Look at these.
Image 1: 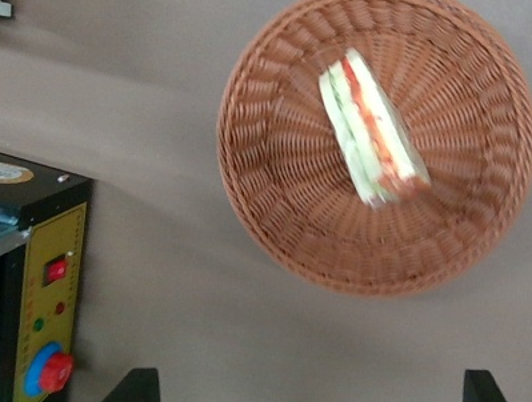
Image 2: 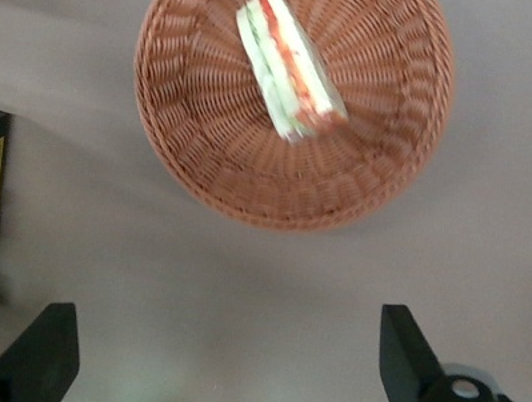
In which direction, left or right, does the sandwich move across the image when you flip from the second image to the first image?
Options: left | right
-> right
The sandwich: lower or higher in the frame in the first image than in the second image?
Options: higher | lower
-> lower
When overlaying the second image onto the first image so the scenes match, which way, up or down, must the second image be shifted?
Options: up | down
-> down
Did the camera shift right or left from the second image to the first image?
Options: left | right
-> left
